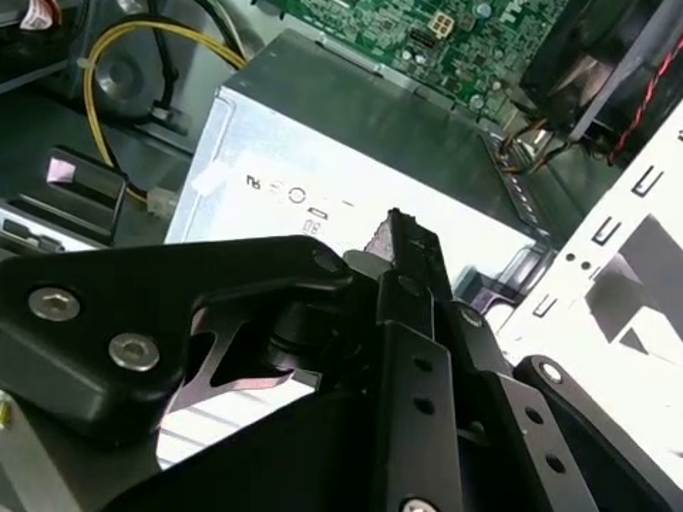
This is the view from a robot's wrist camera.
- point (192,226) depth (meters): 0.230
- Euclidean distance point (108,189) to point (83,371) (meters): 0.178
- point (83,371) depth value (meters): 0.068
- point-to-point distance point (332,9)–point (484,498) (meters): 0.297
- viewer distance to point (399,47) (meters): 0.325
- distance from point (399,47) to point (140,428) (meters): 0.296
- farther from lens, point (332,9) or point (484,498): point (332,9)
